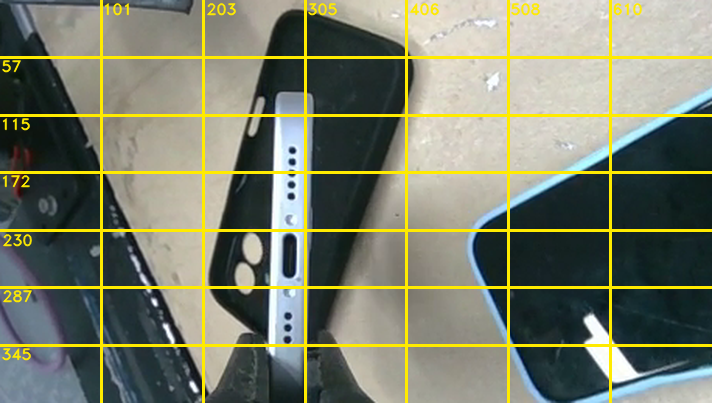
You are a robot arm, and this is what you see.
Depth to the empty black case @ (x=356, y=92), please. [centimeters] around 29.5 centimetres
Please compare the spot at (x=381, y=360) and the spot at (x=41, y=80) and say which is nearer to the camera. the spot at (x=381, y=360)
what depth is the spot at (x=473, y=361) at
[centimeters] around 26.9 centimetres
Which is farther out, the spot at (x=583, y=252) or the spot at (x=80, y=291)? the spot at (x=80, y=291)
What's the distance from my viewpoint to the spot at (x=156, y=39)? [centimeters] around 38.7 centimetres
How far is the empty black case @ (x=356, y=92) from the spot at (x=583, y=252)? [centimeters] around 11.8 centimetres
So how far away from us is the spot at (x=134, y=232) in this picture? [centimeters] around 41.0 centimetres
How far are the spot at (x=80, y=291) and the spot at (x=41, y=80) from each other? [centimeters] around 14.9 centimetres
